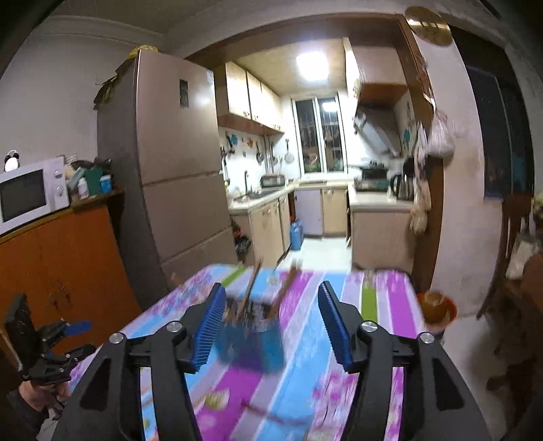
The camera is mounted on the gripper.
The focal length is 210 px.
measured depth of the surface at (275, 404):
26 cm
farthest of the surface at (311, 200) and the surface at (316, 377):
the surface at (311, 200)
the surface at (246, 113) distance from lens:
192 cm
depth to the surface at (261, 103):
226 cm
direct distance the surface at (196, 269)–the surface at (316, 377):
85 cm
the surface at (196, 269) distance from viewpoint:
102 cm
